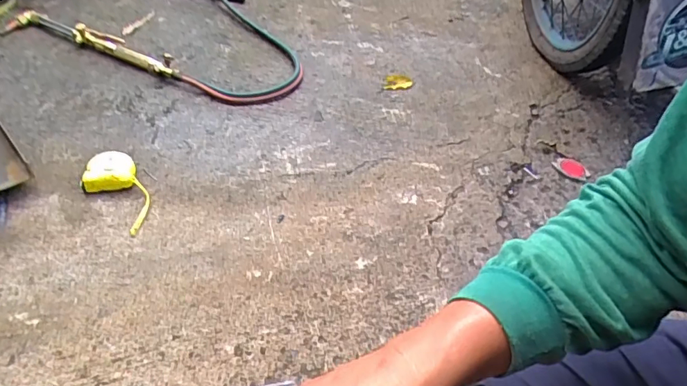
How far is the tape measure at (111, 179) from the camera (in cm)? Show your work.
Edge pixels: (89, 160), (147, 214)
Actual size: about 14.2 cm
Size in pixels = sqrt((147 - 89)^2 + (214 - 160)^2) = 79 px
Focal length: about 480 px
Depth = focal length * actual size / size in pixels = 480 * 14.2 / 79 = 86.3 cm
